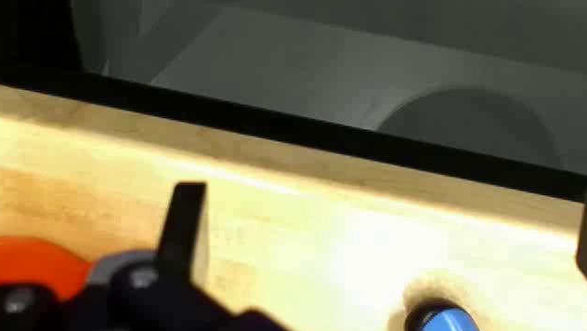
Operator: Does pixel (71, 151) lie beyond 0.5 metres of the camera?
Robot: no
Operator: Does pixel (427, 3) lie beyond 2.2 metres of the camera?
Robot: no
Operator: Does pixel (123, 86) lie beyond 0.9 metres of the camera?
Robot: no
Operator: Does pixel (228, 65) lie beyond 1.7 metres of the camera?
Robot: no
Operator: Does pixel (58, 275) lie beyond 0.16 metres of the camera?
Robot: yes
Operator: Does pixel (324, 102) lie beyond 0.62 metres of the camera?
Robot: yes
